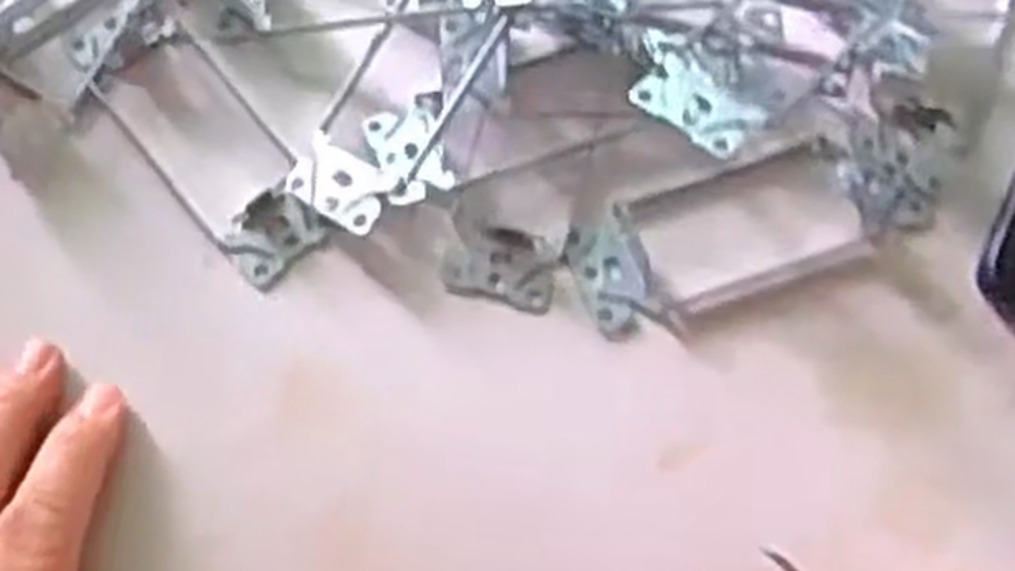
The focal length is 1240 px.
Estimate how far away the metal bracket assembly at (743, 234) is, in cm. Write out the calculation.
Opposite edges: (595, 325), (917, 202)
Real span ≈ 10.3 cm
Apparent span = sqrt((917 - 595)^2 + (325 - 202)^2) = 345 px
Depth = focal length * real span / apparent span = 1240 * 10.3 / 345 = 37.0 cm
